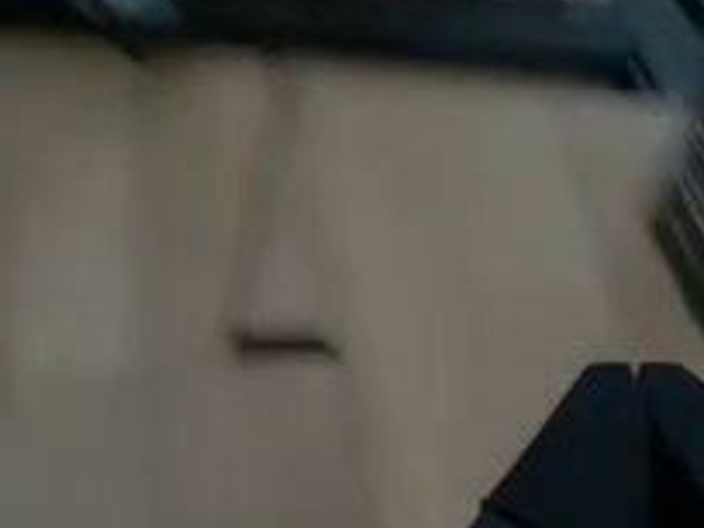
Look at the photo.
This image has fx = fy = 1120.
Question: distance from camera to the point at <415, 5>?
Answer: 69.7 cm

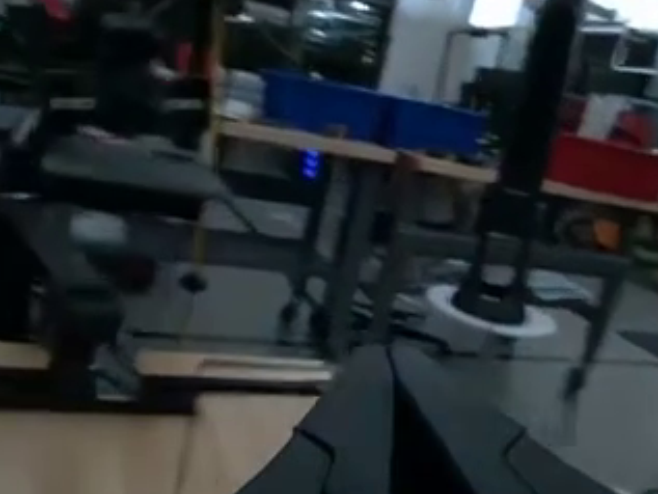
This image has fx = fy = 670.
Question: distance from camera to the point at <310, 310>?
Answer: 352.3 cm

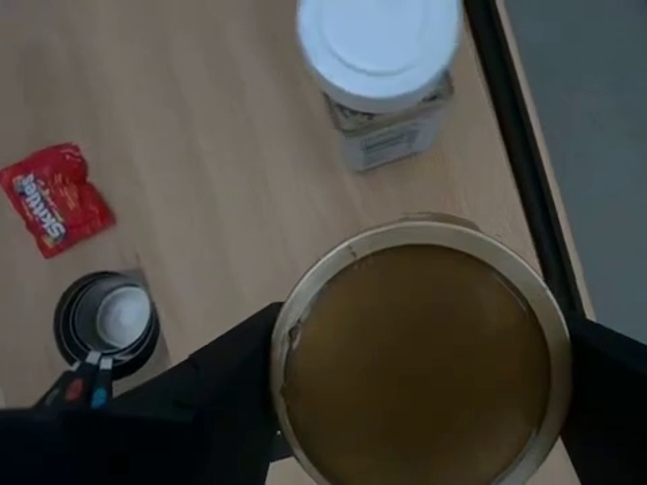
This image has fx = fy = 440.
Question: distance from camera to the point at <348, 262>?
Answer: 8.3 cm

